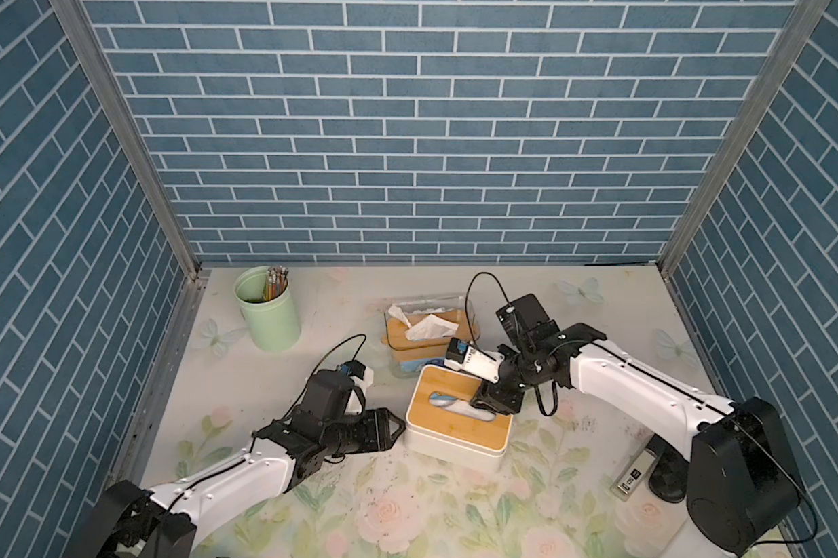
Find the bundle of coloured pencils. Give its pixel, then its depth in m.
(276, 279), 0.960 m
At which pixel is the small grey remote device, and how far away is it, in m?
(627, 483), 0.860 m
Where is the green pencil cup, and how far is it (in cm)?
(273, 323), 98.3 cm
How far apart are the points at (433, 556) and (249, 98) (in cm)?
87.6
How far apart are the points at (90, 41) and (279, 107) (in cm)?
31.7
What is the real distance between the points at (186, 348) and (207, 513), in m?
0.672
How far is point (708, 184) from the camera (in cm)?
107.1
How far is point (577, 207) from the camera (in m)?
1.142
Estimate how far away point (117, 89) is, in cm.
91.7
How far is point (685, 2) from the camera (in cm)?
81.8
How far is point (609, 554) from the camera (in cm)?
82.3
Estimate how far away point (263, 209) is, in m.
1.135
